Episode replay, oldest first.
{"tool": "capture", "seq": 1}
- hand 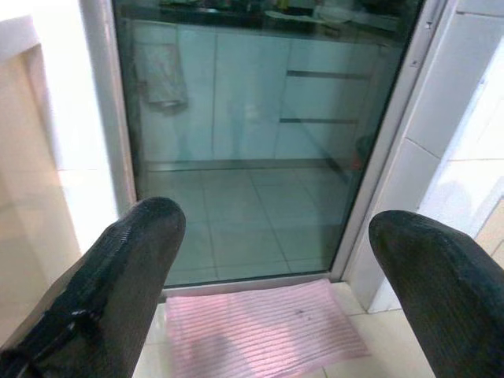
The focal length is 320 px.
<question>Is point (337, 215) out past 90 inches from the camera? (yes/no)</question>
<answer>no</answer>
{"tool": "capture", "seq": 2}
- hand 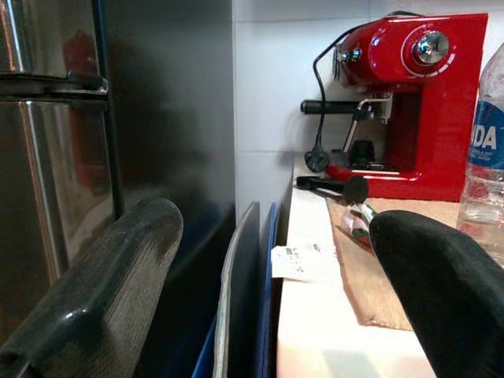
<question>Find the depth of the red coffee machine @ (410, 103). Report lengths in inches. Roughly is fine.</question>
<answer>22</answer>
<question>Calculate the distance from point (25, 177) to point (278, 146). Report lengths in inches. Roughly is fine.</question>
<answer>26</answer>
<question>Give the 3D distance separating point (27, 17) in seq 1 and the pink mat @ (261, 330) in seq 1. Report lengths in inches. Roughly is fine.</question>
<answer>33</answer>
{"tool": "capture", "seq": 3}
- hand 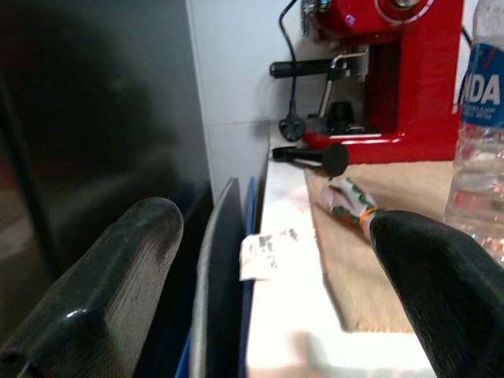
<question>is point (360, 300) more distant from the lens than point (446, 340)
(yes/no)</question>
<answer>yes</answer>
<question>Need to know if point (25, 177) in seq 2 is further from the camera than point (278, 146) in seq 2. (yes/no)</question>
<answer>no</answer>
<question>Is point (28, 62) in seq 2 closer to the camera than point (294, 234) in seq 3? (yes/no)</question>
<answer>yes</answer>
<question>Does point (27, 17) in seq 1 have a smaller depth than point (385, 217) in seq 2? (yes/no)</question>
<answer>no</answer>
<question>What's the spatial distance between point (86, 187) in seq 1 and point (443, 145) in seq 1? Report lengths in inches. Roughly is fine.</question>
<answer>28</answer>
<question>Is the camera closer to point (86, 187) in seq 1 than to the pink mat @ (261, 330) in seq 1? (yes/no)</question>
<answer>yes</answer>
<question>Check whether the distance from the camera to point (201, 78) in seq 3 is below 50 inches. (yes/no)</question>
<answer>yes</answer>
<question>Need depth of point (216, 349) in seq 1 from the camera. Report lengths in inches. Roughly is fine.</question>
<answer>33</answer>
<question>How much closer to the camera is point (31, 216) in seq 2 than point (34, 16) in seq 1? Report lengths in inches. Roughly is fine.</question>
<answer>8</answer>
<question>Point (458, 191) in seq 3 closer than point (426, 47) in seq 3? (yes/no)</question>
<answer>yes</answer>
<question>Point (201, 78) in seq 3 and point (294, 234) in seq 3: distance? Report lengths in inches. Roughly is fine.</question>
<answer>21</answer>
